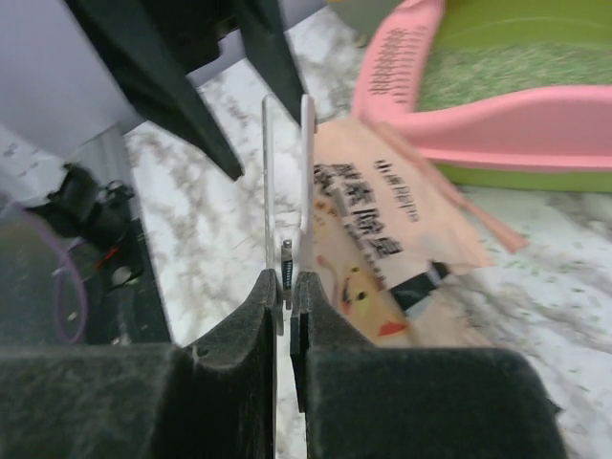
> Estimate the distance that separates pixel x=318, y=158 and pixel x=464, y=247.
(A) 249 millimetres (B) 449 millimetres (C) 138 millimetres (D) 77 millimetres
(C)
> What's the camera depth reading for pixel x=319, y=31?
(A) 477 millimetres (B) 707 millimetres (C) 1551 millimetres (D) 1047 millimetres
(B)
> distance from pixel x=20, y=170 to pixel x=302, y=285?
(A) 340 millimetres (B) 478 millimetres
(B)
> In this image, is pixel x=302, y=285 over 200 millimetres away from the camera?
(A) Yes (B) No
(B)
